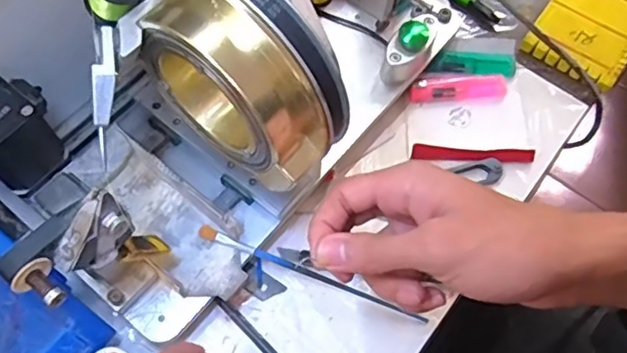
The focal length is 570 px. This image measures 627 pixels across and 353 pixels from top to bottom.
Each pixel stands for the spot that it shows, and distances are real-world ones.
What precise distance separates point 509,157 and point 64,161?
0.32 m

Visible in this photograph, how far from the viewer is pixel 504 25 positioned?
497mm

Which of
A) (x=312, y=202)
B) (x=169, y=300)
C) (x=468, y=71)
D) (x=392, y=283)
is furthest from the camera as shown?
(x=468, y=71)

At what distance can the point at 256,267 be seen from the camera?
0.41 metres

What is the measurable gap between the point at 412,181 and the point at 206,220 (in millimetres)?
174

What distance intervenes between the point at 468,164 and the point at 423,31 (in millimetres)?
106

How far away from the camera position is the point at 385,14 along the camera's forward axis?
0.47m

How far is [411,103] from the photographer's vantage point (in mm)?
462

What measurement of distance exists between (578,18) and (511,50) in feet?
0.23

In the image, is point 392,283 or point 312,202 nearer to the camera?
point 392,283

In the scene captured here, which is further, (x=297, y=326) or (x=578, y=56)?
(x=578, y=56)

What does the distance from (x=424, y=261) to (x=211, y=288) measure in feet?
0.55

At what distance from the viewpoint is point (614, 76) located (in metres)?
0.47

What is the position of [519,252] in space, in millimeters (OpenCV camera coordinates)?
(89, 33, 248)

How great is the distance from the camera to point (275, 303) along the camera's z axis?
39.2 cm

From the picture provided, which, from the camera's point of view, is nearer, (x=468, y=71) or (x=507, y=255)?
(x=507, y=255)

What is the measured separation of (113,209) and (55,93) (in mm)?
163

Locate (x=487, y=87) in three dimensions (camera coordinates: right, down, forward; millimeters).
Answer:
(141, -73, 467)

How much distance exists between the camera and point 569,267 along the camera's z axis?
247 millimetres

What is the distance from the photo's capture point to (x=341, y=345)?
382 millimetres

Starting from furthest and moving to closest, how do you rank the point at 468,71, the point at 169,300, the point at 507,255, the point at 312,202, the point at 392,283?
1. the point at 468,71
2. the point at 312,202
3. the point at 169,300
4. the point at 392,283
5. the point at 507,255

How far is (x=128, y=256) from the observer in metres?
0.32

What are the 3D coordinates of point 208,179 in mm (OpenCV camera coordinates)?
(-76, 2, 413)
